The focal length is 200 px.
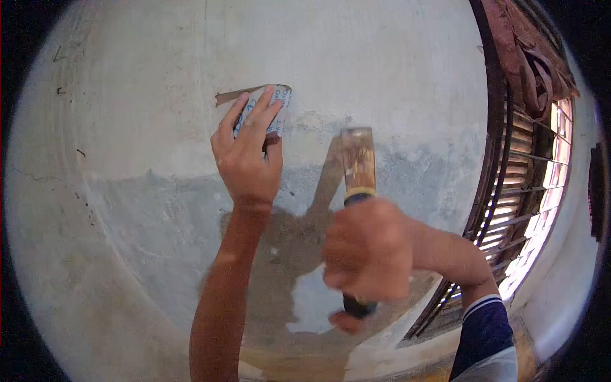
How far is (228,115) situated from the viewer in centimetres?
20.4

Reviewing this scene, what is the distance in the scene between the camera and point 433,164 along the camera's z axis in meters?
0.25

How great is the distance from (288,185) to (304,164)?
0.128 feet

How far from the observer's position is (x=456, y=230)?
0.981 ft

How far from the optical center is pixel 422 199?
0.28m

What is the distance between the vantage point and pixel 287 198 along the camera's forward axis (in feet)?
0.92

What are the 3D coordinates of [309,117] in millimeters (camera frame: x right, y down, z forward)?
(5, -94, 233)

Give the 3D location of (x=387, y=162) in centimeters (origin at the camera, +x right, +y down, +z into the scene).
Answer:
(11.4, -4.2, 25.2)

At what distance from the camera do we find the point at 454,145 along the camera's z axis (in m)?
0.23

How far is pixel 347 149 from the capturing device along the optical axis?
206 millimetres

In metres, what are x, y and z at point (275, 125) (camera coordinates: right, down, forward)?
(-0.035, -0.077, 0.217)

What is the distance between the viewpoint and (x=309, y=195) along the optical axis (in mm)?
277

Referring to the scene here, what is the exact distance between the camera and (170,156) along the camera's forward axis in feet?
0.84
